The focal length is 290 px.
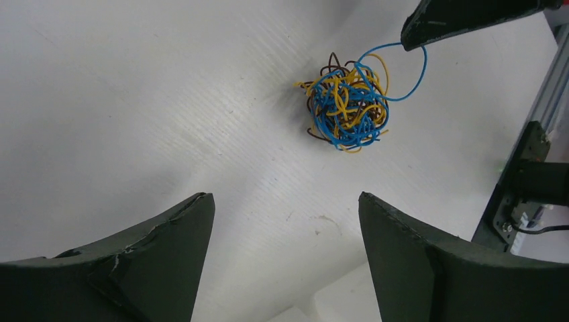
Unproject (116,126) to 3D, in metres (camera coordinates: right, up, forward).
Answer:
(-0.126, 0.028, 0.210)

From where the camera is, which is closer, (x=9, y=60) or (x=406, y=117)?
(x=9, y=60)

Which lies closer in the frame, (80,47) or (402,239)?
(402,239)

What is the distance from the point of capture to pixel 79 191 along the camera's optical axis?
0.664ft

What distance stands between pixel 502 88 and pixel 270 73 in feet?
1.219

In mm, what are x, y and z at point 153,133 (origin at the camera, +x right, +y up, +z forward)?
(-104, 23, 221)

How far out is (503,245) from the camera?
0.445 metres

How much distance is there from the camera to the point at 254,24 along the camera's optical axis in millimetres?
251

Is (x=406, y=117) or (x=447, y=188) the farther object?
(x=447, y=188)

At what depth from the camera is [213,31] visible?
235 mm

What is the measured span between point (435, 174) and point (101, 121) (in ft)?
1.183

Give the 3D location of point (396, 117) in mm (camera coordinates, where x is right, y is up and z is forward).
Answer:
(124, 54, 331)

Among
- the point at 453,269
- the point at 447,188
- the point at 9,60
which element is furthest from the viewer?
the point at 447,188

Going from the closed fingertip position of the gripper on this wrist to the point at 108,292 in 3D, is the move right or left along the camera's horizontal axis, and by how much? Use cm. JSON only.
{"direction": "left", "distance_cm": 3.8}

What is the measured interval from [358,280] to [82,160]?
26.5 cm

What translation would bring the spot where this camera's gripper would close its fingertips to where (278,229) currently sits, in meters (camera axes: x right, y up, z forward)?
(-0.008, -0.043, 0.124)

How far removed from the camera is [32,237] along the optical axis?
192 millimetres

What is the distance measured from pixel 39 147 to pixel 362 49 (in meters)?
0.293

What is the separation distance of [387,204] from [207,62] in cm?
18.6

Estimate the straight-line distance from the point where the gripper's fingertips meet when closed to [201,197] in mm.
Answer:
42

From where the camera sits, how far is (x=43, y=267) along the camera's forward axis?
0.047 metres

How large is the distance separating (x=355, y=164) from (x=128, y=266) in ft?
0.866

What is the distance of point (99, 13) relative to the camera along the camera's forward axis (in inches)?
7.86

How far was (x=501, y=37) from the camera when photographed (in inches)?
16.36

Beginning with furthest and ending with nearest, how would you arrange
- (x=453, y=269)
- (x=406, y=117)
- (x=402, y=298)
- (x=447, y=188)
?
1. (x=447, y=188)
2. (x=406, y=117)
3. (x=402, y=298)
4. (x=453, y=269)

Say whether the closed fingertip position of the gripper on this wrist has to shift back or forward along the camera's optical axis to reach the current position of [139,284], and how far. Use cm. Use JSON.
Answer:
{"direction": "back", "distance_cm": 7.3}

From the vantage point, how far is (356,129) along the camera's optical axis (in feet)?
0.817
